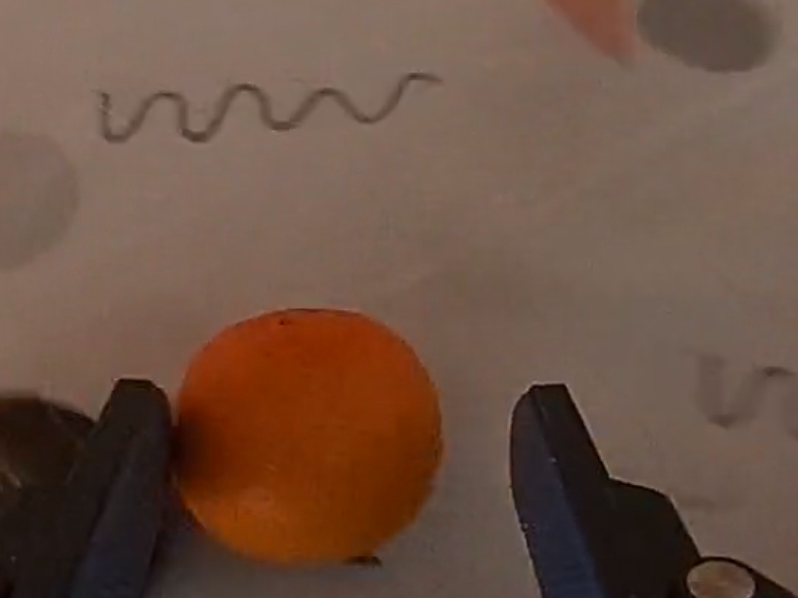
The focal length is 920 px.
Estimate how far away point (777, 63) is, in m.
0.184
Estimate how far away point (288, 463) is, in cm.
11.1
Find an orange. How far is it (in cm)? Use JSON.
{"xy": [303, 414], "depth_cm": 11.2}
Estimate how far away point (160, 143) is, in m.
0.181
